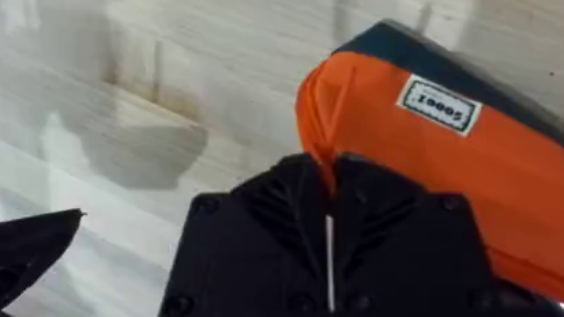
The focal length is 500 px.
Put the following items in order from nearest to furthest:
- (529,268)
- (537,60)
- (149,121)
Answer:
(529,268) < (537,60) < (149,121)

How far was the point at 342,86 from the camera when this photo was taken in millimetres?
238

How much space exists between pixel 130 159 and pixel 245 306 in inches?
11.61

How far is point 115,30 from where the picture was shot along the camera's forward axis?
13.45 inches

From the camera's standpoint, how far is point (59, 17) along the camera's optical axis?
1.165 ft

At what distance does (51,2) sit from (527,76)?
1.024 ft

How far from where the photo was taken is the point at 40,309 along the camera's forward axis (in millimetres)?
501

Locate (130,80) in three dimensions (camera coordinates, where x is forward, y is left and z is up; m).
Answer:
(0.353, 0.105, 0.054)

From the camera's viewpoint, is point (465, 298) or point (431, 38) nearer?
point (465, 298)

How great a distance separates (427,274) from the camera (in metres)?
0.11

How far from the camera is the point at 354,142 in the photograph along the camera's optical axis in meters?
0.22

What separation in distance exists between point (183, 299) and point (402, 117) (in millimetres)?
147

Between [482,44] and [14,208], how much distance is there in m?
0.41

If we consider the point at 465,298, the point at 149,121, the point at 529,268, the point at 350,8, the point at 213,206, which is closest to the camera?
the point at 465,298

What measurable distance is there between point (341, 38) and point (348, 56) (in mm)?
37

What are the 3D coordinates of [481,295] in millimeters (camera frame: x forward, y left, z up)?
(104, -42, -29)

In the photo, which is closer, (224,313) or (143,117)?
(224,313)

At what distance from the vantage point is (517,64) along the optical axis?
25.2 centimetres

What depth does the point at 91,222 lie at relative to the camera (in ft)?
1.40

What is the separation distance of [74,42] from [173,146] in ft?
0.33

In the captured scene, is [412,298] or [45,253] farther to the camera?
[45,253]

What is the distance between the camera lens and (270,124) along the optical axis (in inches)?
12.78

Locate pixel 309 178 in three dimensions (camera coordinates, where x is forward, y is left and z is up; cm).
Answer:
(15.6, -0.9, -0.6)
